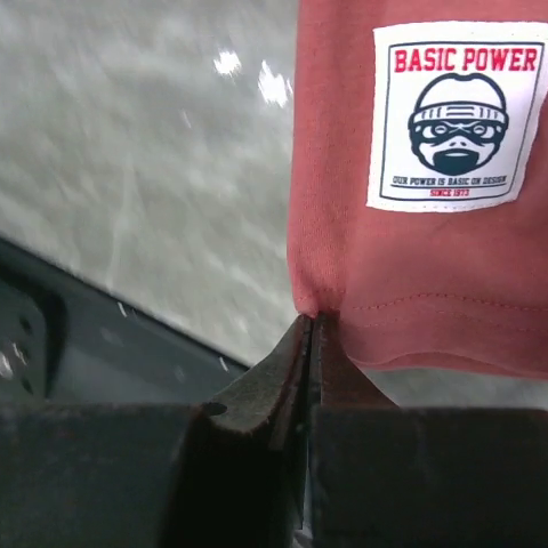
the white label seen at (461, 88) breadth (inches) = 1.6
